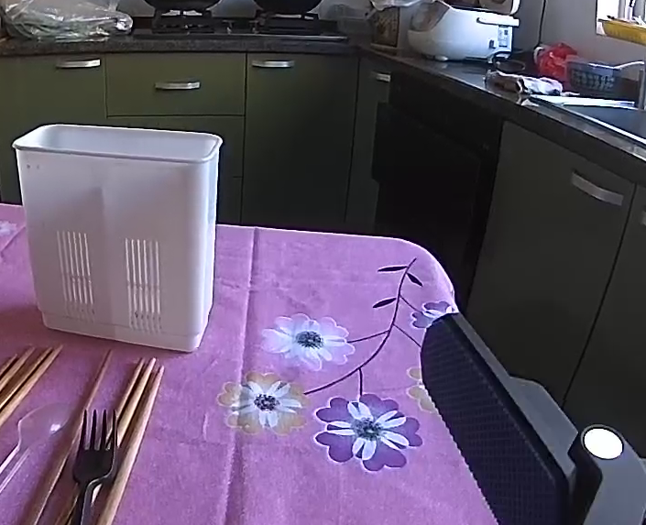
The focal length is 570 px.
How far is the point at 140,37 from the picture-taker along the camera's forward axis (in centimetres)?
171.4

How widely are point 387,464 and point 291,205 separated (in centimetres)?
176.9

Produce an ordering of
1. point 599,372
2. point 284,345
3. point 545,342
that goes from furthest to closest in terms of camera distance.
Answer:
point 545,342 > point 599,372 > point 284,345

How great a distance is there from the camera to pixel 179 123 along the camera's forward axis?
179.8 cm

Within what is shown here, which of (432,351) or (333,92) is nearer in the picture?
(432,351)

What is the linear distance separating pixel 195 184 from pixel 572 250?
2.625 ft

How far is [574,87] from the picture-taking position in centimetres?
127.8

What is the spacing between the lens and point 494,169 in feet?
3.857

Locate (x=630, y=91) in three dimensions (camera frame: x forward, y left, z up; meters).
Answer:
(1.236, -0.806, 0.380)

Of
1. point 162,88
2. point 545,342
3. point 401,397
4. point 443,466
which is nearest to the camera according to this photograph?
point 443,466

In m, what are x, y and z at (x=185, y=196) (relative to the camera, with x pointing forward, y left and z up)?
(0.354, 0.088, 0.042)

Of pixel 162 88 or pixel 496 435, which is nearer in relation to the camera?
pixel 496 435

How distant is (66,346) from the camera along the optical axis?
40.2cm

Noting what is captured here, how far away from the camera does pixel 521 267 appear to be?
1.106m

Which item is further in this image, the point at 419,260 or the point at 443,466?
the point at 419,260

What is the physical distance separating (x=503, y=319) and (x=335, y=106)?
105.1 centimetres

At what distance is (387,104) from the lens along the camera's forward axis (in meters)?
1.626

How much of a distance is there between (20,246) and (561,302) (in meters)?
0.891

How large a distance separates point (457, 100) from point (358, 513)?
1.140 metres

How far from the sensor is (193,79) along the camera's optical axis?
5.712ft

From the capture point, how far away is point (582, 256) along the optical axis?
3.020ft

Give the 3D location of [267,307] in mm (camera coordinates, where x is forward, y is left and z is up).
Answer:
(493, 48, -39)

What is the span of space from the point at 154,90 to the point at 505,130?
45.23 inches
